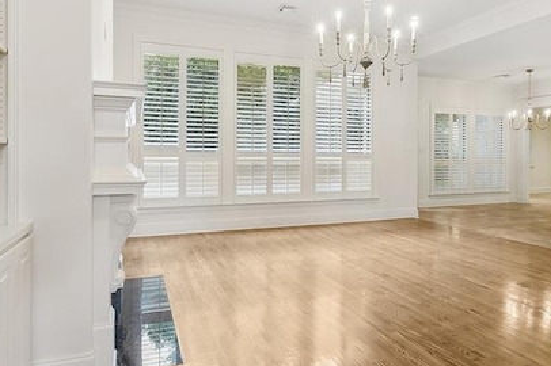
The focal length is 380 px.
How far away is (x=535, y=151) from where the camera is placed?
1225cm

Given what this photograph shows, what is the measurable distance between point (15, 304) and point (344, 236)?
4186 mm

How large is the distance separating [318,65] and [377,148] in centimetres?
176

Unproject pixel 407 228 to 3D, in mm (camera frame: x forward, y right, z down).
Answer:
(5799, 2072, 695)

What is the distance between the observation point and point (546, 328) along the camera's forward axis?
7.71 ft

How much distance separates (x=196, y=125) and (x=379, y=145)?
10.3ft

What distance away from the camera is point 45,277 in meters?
1.78

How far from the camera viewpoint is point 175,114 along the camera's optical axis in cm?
531

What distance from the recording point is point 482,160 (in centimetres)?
864

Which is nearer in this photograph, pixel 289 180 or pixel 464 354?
pixel 464 354

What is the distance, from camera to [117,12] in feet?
16.6

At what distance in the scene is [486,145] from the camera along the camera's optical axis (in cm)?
868

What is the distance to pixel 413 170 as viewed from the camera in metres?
6.77

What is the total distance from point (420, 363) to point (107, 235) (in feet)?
5.65

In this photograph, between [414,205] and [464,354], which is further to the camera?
[414,205]

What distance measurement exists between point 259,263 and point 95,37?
2633 millimetres

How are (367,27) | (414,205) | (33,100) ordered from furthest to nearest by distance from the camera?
(414,205) > (367,27) > (33,100)

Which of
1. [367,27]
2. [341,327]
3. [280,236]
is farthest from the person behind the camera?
[280,236]

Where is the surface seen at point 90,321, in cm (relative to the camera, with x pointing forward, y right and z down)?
(186, -85, 64)

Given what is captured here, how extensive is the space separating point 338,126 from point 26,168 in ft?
16.5

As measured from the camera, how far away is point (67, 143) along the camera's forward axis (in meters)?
1.75

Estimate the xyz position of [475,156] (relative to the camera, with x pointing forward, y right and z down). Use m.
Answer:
(8.58, 4.74, -0.63)
